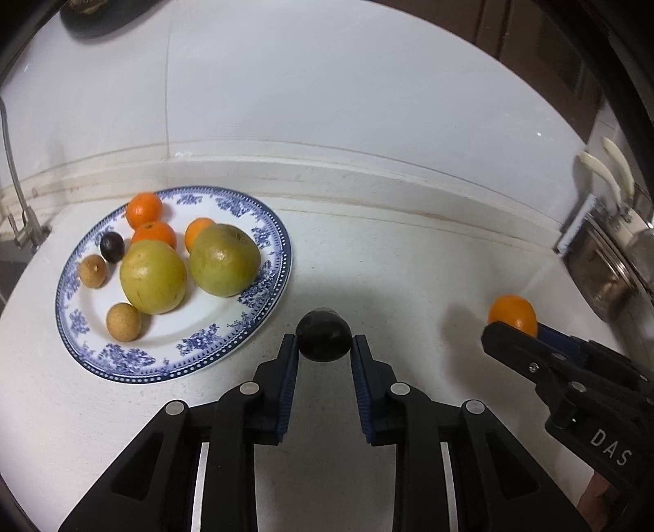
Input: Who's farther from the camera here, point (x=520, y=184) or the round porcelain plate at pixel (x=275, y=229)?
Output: Point (x=520, y=184).
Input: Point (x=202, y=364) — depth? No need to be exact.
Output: 12 centimetres.
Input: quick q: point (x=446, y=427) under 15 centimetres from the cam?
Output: Yes.
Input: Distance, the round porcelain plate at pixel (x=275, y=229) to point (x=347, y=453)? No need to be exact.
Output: 18 centimetres.
